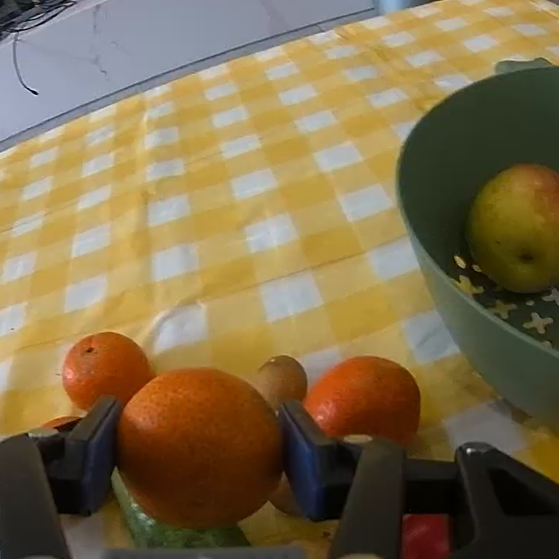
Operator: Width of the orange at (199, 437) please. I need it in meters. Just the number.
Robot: 0.036
